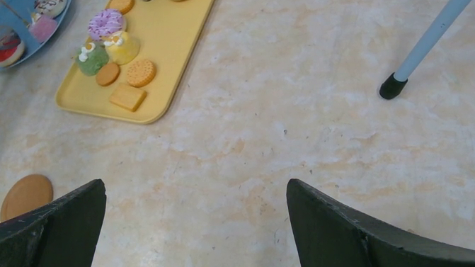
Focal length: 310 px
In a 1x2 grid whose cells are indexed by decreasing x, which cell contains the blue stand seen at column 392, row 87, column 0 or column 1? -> column 0
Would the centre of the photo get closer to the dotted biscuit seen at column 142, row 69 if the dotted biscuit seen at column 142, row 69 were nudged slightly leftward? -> no
